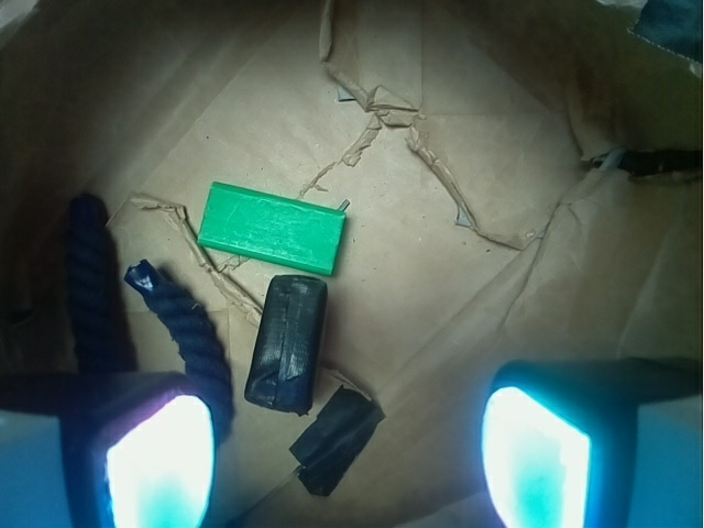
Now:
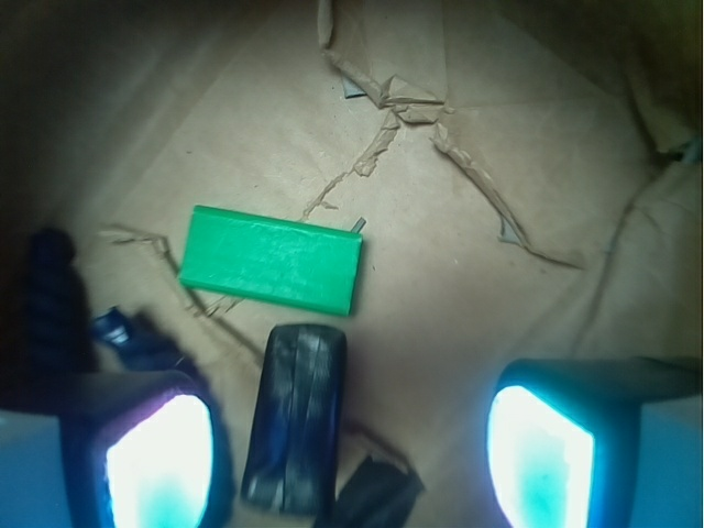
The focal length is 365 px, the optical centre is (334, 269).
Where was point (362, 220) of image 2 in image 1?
[347, 201]
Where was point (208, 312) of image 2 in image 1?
[219, 269]
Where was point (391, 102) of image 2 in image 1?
[375, 107]
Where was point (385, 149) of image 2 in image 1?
[368, 145]
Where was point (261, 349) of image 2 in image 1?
[260, 299]
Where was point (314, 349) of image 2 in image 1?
[303, 293]
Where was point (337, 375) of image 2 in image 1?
[319, 314]
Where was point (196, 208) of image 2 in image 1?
[213, 184]
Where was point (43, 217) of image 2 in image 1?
[82, 184]
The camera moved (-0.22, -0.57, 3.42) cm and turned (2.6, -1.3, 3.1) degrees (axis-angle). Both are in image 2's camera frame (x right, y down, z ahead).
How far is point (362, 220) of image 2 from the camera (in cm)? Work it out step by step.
Same point in image 1: (347, 201)
Lens distortion: small
Corrected for the turn = (347, 201) rotated by (-2.6, 1.3, -3.1) degrees = (352, 217)
Disparity in x = 352 - 362 = -10 px
Pixels from centre = 352 - 334 = 18 px
Depth = (focal length * move right - pixels from centre * move ahead) / disparity = (365 * (-0.22) - 18 * 3.42) / (-10) = (-80.3 - 61.56) / (-10) = -141.86 / (-10) = 14.2 cm
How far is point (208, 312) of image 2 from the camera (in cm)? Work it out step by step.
Same point in image 1: (219, 269)
Lens distortion: small
Corrected for the turn = (219, 269) rotated by (-2.6, 1.3, -3.1) degrees = (228, 291)
Disparity in y = 291 - 312 = -21 px
Pixels from centre = 291 - 269 = 22 px
Depth = (focal length * move down - pixels from centre * move ahead) / disparity = (365 * (-0.57) - 22 * 3.42) / (-21) = (-208.05 - 75.24) / (-21) = -283.29 / (-21) = 13.5 cm
